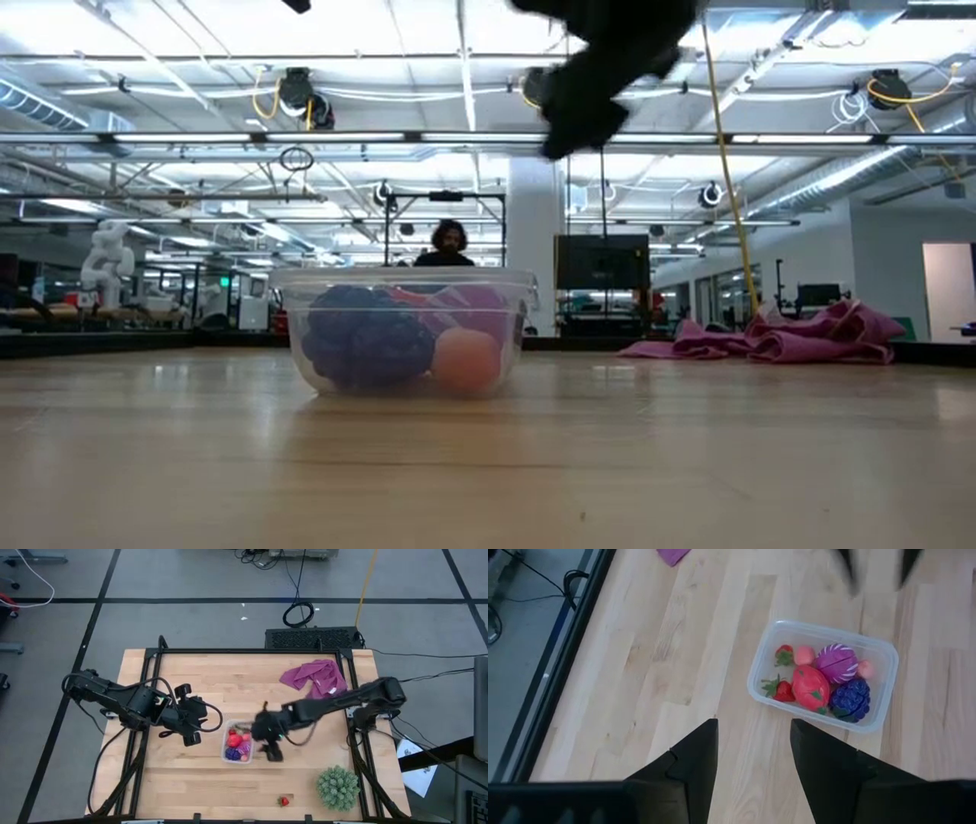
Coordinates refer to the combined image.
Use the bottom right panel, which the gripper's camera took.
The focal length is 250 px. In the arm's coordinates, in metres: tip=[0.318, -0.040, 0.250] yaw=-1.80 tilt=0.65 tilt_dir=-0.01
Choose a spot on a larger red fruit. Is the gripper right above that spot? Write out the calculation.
Larger red fruit: at (811, 687)
Where the gripper would land: (772, 751)
Offset right in the image ≈ 0.055 m
Offset up in the image ≈ 0.077 m
Image right, in the arm's axes = (cos(yaw), sin(yaw)) = (cos(-1.80), sin(-1.80)) = (-0.227, -0.974)
Image up, in the arm's axes = (-sin(yaw), cos(yaw)) = (0.974, -0.227)
Move = offset right · image right + offset up · image up = 0.055 · (-0.227, -0.974) + 0.077 · (0.974, -0.227) = (0.063, -0.071) m
Goal = tip + move = (0.318, -0.040) + (0.063, -0.071) = (0.381, -0.111) m
Length of the move = √(0.063² + (-0.071)²) = 0.095 m
Lined up (within 0.02 m)? 0.095 ≥ 0.02, so no
